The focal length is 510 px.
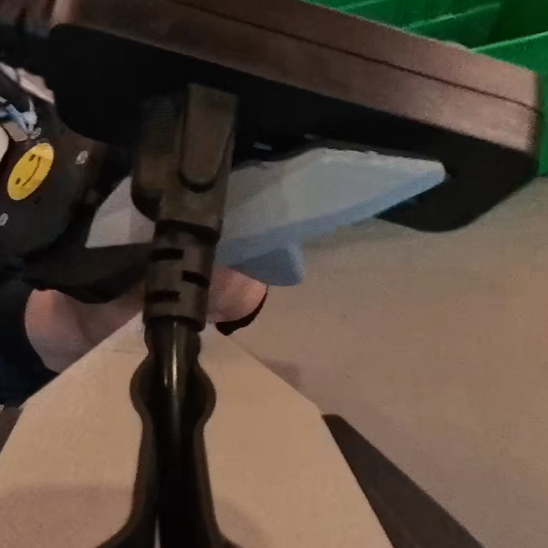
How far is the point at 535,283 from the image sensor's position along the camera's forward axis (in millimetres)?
349

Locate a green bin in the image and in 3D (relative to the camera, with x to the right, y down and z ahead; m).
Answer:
[517, 21], at (0.195, -0.202, 0.524)

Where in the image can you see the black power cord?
[174,419]

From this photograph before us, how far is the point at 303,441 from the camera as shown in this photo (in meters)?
0.088

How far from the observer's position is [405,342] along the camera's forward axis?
321 millimetres

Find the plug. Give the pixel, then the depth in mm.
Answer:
(184, 164), 117 mm

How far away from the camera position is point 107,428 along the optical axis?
3.28 inches

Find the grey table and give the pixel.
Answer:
(484, 478)

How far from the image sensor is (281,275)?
17.6 centimetres

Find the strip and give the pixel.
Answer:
(288, 73)
